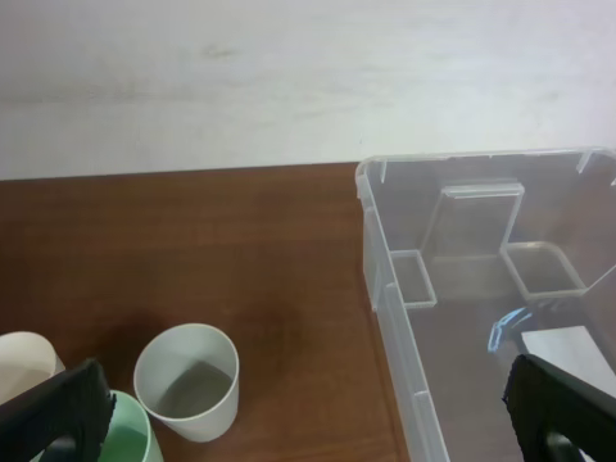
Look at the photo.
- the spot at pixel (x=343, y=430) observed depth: 36 cm
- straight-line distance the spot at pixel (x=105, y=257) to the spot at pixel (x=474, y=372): 43 cm
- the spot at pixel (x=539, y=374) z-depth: 8 cm
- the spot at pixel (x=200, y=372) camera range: 38 cm
